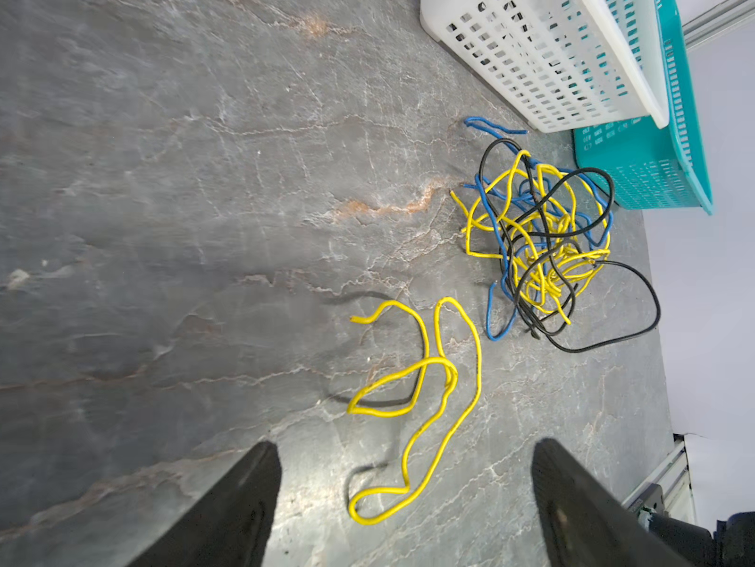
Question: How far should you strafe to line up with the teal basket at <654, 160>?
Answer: Estimate: 28.4 centimeters to the right.

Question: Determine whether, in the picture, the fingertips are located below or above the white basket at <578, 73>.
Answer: The fingertips appear below the white basket at <578, 73> in the picture.

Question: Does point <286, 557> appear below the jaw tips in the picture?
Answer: Yes.

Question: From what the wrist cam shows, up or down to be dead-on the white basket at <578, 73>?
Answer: I'd say up.

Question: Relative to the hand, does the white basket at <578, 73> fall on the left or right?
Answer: Should be right.

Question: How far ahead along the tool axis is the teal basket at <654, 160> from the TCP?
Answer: 30.4 centimeters ahead.

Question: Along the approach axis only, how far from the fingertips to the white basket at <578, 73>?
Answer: 22.5 centimeters forward.

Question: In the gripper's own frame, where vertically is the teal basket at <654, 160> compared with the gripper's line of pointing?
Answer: Offset is 3.9 centimeters up.

